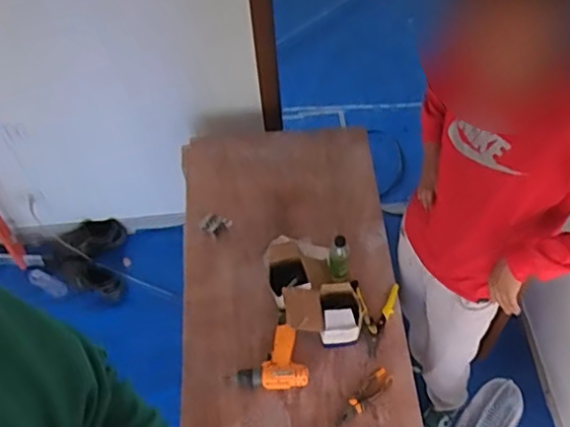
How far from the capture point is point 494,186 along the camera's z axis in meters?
1.172

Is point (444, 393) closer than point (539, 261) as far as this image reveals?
No

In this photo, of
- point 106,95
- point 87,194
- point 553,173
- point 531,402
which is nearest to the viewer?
point 553,173

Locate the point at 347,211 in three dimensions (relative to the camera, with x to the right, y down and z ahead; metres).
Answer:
(0.193, -0.005, 1.779)

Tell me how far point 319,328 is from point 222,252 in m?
0.415

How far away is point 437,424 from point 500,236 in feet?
3.307

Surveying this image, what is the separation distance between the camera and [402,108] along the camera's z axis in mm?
2843

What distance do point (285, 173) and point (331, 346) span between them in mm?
587

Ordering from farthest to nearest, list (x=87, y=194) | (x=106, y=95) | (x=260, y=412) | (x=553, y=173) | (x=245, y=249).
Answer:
(x=87, y=194) → (x=106, y=95) → (x=245, y=249) → (x=260, y=412) → (x=553, y=173)

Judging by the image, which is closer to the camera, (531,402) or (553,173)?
(553,173)

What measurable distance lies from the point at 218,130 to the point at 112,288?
829mm

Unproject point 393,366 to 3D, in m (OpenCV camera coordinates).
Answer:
(0.281, 0.394, 1.464)

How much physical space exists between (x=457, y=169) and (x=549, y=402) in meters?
1.102

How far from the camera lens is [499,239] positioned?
1228 millimetres

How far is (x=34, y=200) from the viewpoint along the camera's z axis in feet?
7.823

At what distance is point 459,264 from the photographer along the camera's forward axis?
1.368 meters

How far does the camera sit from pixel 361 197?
176.5 centimetres

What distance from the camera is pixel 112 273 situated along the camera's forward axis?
2.492 metres

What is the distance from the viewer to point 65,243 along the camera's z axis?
8.256ft

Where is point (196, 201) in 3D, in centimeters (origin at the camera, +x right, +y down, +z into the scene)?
(-26.7, -3.3, 184.5)

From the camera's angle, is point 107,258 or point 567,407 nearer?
point 567,407

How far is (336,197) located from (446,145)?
1.845 feet

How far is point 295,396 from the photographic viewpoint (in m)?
1.468
